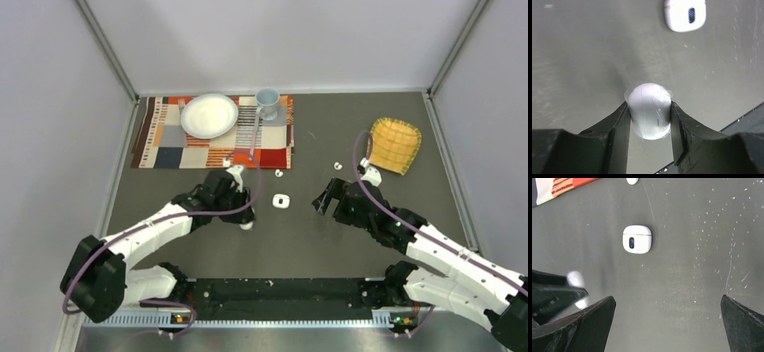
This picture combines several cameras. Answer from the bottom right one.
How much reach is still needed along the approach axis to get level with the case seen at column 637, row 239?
14.2 cm
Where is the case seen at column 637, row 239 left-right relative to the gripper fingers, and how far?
left 5.0 cm
